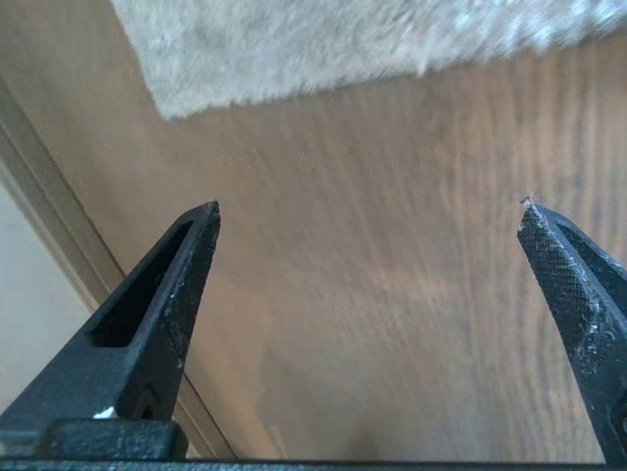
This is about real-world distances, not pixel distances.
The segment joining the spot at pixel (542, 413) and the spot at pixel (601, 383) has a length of 183 mm.
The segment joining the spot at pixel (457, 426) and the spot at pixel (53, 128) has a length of 607 mm.
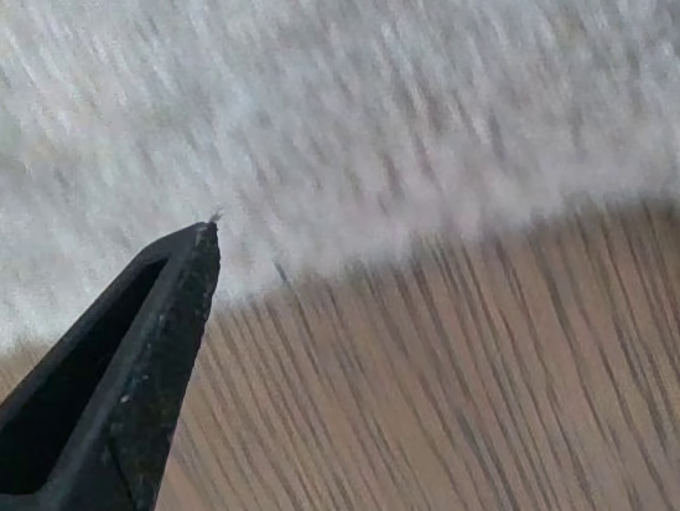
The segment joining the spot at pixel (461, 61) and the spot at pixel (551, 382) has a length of 59 mm.
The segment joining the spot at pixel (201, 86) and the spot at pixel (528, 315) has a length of 77 mm.
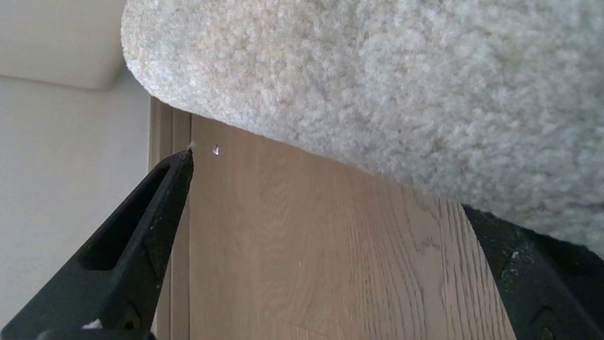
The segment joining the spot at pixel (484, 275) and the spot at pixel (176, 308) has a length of 544 mm.
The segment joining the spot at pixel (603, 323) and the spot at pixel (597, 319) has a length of 1 mm.
